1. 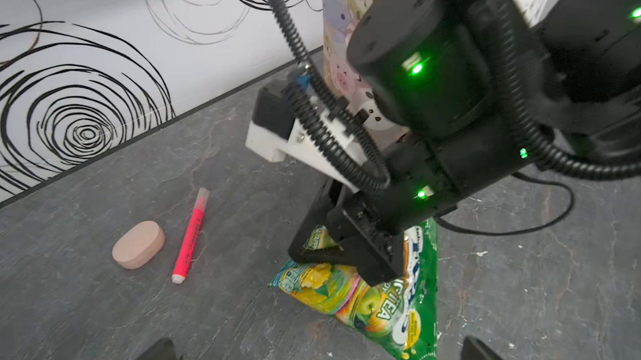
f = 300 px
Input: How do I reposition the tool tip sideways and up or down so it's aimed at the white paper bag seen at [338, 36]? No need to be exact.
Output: Right: 2 cm, up: 7 cm
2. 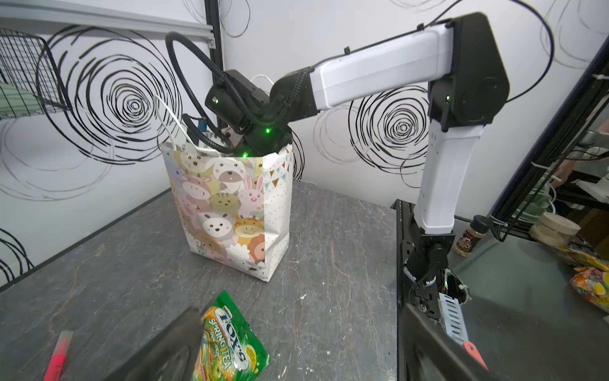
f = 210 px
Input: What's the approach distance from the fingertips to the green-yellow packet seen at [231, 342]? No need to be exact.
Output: 13 cm
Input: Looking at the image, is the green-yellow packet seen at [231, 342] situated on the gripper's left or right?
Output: Left
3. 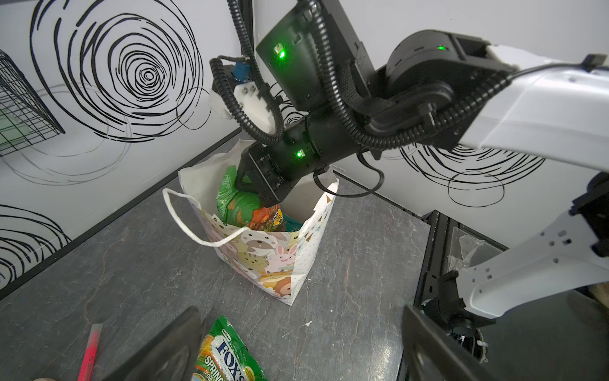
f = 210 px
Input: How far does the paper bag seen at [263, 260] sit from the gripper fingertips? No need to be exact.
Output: 23 cm
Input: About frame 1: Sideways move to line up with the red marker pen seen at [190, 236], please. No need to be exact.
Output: Left: 17 cm
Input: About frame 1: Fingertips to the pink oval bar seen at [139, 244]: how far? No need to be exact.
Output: 36 cm
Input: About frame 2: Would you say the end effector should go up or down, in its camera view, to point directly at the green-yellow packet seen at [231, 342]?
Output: Down
